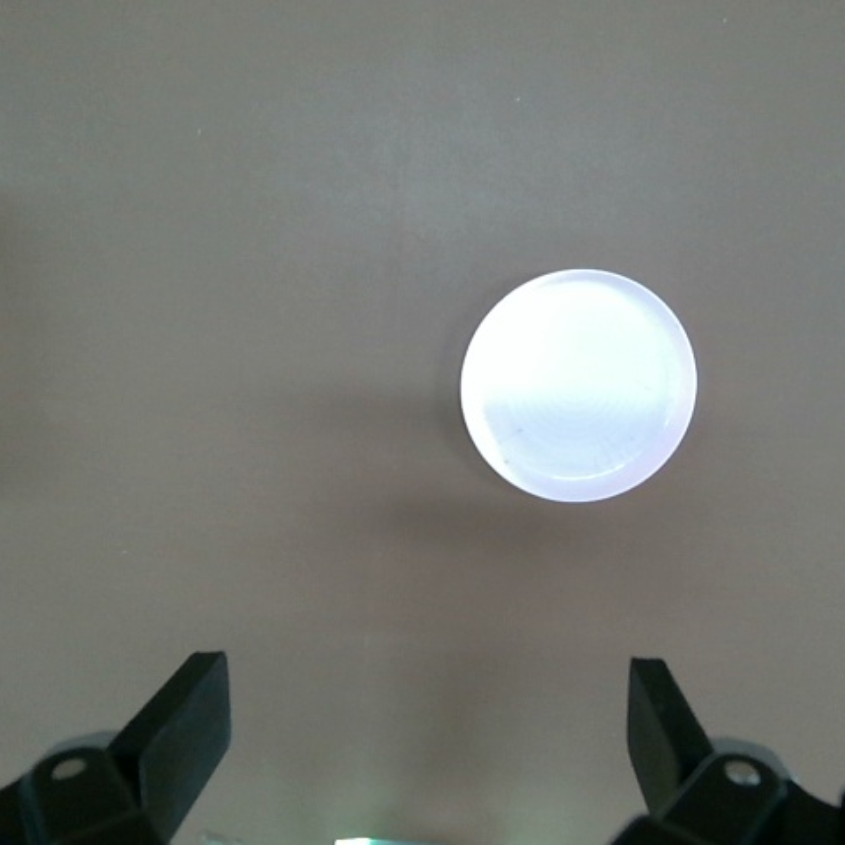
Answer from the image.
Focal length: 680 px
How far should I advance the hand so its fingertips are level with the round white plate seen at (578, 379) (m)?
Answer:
0.386 m
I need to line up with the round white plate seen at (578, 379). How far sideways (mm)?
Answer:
right: 92 mm
